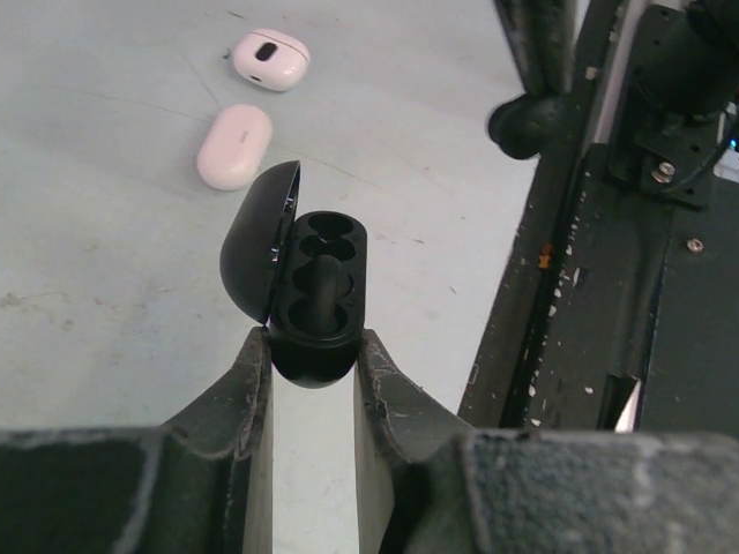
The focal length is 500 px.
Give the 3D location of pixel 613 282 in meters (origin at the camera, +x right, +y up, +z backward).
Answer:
(0.154, -0.003, -0.326)

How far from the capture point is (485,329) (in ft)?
1.031

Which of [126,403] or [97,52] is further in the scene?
[97,52]

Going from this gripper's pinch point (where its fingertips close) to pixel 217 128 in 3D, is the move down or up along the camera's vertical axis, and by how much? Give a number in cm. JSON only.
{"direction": "up", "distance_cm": 11.7}

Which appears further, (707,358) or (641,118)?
(641,118)

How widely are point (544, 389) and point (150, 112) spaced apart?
32.4cm

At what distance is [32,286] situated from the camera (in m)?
0.284

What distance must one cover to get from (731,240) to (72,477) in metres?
0.410

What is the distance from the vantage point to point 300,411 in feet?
0.892

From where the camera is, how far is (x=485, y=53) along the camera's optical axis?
411mm

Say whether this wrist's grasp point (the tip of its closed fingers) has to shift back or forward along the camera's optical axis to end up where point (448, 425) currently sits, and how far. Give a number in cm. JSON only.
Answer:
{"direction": "back", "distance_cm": 6.9}

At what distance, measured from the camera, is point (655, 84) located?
374 millimetres

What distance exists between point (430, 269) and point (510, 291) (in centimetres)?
5.8

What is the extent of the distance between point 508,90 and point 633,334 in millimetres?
205

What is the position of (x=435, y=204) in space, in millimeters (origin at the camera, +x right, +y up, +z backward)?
(44, 49, -341)

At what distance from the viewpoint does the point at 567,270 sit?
0.327 metres

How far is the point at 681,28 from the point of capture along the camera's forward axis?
34.6cm

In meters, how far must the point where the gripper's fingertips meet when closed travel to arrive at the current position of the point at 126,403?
0.173

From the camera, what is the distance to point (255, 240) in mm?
121

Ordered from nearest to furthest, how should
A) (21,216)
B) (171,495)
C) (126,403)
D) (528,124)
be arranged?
1. (171,495)
2. (528,124)
3. (126,403)
4. (21,216)

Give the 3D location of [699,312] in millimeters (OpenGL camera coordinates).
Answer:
(203, -22, -321)

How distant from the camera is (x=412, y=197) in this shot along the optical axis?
34.2 cm

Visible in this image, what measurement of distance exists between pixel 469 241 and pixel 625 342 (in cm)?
11.0

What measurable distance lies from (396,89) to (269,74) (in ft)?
0.319

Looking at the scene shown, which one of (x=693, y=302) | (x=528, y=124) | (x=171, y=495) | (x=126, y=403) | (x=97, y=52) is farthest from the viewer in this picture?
(x=97, y=52)

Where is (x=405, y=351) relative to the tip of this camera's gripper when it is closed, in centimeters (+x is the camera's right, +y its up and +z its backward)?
(3.5, -2.6, -14.5)

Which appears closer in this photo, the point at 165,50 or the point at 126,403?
the point at 126,403
